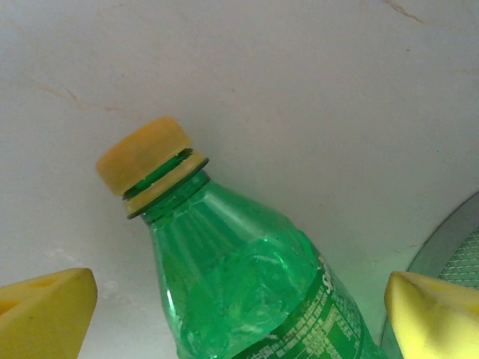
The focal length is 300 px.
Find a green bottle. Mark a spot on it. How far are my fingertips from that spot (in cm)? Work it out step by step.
Where the fingertips would meet: pixel (242, 284), depth ~ 9.4 cm
Green bottle: pixel (250, 291), depth ~ 8.4 cm
Ahead = object depth - fingertip depth = 8.4 - 9.4 = -1.0 cm
Right of the fingertips ~ 0.2 cm
Down from the fingertips ~ -0.2 cm
Total distance = sqrt(ahead**2 + right**2 + down**2) = sqrt((-1.0)**2 + 0.2**2 + (-0.2)**2) = 1.0 cm
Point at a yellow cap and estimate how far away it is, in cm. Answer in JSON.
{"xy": [162, 138], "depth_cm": 8.7}
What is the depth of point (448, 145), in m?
0.146
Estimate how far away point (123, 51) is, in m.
0.115
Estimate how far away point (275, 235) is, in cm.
9.1
